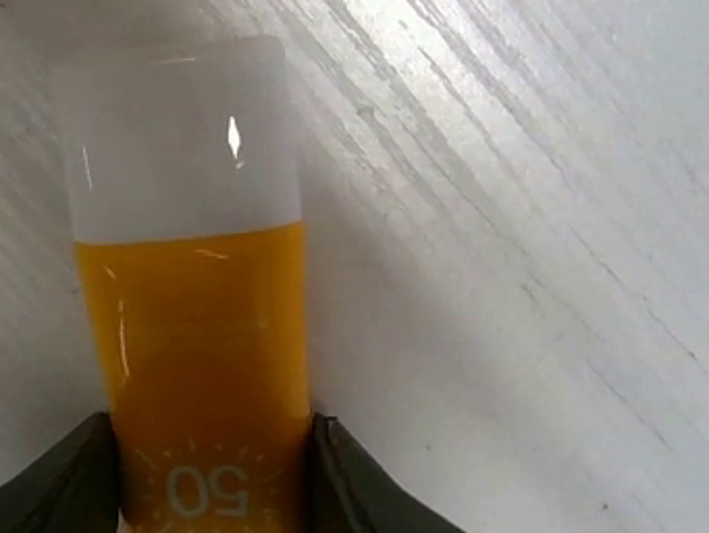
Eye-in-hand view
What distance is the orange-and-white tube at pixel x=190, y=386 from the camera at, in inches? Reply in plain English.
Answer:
Relative to the camera, the orange-and-white tube at pixel x=190, y=386 sits at a depth of 5.0 inches.
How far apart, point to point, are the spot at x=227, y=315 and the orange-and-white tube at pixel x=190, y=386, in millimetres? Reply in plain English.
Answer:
The distance of the spot at x=227, y=315 from the orange-and-white tube at pixel x=190, y=386 is about 13 millimetres.
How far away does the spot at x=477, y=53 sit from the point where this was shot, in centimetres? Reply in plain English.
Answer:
The distance from the camera to the spot at x=477, y=53 is 13.7 centimetres.
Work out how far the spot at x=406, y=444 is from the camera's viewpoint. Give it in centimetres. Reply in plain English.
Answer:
The distance from the camera to the spot at x=406, y=444 is 15.0 centimetres.
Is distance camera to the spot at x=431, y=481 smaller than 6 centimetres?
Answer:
Nope
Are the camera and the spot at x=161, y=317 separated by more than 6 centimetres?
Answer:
Yep
